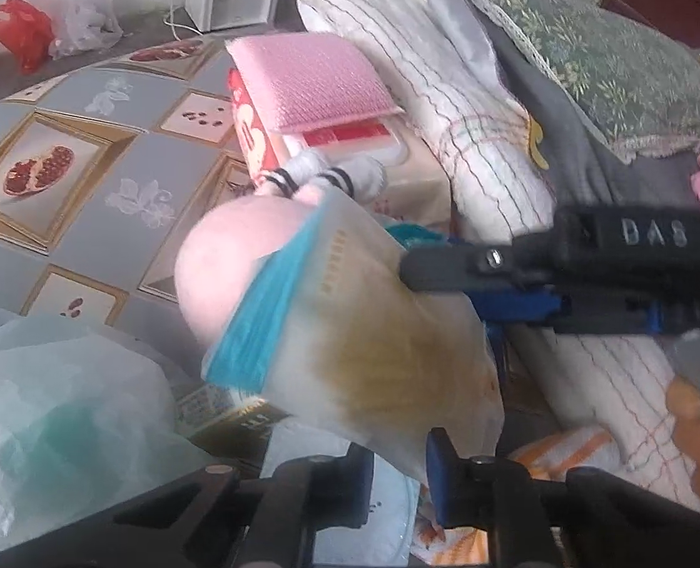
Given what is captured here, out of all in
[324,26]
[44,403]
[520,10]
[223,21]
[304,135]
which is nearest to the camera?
[44,403]

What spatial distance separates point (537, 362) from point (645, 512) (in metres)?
0.206

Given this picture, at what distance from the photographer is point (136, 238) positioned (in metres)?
0.280

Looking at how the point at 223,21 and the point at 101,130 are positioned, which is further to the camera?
the point at 223,21

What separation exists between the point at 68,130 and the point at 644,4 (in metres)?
2.633

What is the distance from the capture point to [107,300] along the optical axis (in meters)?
0.253

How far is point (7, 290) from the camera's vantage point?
24.0 centimetres

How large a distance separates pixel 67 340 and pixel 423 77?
0.285 metres

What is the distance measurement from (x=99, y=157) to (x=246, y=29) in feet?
4.215

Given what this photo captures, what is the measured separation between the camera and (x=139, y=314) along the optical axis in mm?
252

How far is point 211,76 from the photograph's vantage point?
0.391 m

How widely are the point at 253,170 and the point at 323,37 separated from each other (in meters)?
0.110

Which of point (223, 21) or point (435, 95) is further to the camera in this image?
point (223, 21)

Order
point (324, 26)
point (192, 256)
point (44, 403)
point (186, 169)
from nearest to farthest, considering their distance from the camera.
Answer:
point (44, 403) → point (192, 256) → point (186, 169) → point (324, 26)

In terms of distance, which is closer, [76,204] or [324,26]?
[76,204]

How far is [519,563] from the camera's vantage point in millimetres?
55

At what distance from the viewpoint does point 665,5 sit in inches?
66.16

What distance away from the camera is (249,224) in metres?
0.202

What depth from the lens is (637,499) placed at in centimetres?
6.7

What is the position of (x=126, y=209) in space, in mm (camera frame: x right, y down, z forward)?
(-153, -53, 292)

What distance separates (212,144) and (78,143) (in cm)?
11.4

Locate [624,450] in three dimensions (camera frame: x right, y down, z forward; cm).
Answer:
(15.2, 9.1, 21.6)

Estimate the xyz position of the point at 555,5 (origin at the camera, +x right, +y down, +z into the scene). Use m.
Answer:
(0.241, -0.357, 0.469)
